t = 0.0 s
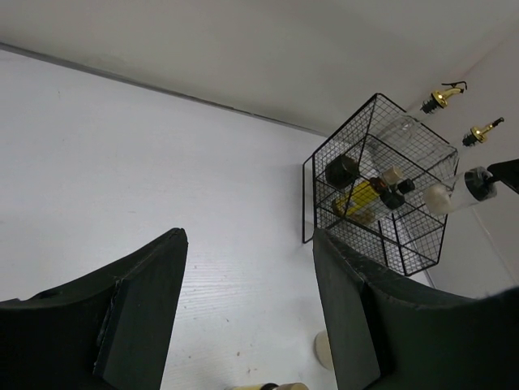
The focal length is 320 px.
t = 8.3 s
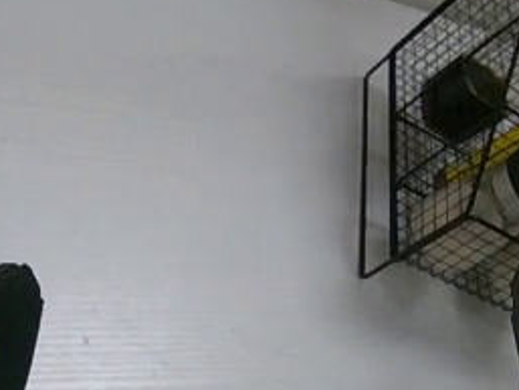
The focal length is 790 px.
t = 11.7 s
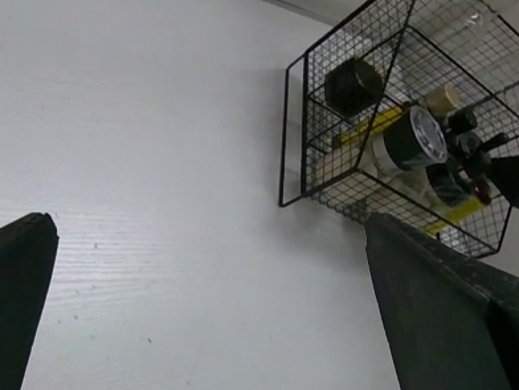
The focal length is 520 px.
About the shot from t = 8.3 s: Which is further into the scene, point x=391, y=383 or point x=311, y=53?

The more distant is point x=311, y=53.

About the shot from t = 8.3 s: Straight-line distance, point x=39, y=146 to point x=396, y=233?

I get 28.2cm.

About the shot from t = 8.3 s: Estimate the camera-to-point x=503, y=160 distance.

Somewhere near 55.3cm.

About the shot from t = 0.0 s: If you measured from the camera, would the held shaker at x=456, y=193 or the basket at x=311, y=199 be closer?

Pretty sure it's the held shaker.

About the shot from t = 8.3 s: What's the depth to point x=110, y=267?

Maybe 48.5cm.

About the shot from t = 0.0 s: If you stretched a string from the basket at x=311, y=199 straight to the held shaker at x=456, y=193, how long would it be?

That's roughly 27.7cm.

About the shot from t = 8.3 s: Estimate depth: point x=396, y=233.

It's 62.3cm away.

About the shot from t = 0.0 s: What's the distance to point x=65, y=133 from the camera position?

Estimated at 46.8cm.

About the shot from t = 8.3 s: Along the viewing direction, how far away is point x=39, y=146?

Close to 49.6cm.

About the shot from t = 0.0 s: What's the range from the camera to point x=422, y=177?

About 66.1cm from the camera.

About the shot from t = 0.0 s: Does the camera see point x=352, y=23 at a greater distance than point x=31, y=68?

yes

